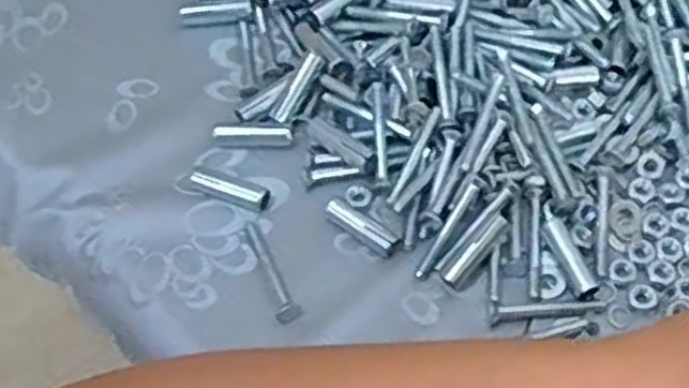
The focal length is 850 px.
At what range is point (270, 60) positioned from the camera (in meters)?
0.471

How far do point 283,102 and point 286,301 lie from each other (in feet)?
0.367

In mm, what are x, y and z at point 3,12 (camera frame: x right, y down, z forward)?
(-188, -101, 504)

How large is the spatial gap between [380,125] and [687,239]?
0.159 metres

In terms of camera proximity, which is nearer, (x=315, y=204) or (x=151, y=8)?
(x=315, y=204)

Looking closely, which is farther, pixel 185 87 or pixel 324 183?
pixel 185 87

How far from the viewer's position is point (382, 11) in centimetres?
46.0

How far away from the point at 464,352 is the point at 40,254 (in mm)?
236

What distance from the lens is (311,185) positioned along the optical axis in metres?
0.426

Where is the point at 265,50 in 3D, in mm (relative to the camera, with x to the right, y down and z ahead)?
(-43, -78, 482)

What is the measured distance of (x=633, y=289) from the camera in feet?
1.248

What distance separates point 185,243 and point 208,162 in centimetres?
4.6

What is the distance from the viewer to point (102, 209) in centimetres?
42.9

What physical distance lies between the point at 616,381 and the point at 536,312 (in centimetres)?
9.5

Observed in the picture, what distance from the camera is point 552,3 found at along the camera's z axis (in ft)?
1.500

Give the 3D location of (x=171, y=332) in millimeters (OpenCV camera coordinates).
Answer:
(-78, 64, 396)

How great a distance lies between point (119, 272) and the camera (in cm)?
41.4

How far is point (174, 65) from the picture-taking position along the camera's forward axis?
0.478m

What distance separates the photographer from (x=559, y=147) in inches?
16.42

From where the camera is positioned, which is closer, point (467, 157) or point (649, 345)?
point (649, 345)

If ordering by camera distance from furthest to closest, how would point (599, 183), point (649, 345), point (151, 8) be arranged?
point (151, 8)
point (599, 183)
point (649, 345)

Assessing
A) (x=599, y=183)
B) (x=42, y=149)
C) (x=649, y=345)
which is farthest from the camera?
(x=42, y=149)

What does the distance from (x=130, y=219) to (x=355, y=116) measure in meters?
0.122
